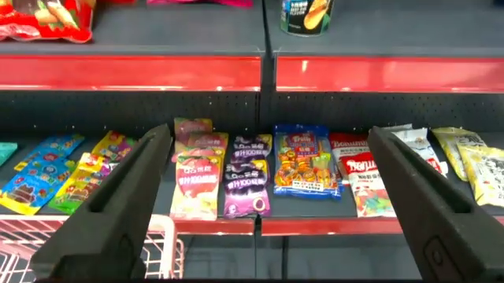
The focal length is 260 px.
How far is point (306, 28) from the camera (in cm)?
31.6
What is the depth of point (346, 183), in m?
0.653
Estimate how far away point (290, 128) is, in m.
0.741
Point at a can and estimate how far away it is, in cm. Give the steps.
Pixel: (305, 20)
Edge pixels: (281, 18), (330, 18)
Size in the image = 330 - 281 = 49 px
Physical size ≈ 6.1 cm
Distance from the camera = focal length × physical size / size in the image = 260 × 6.1 / 49 = 32.4 cm
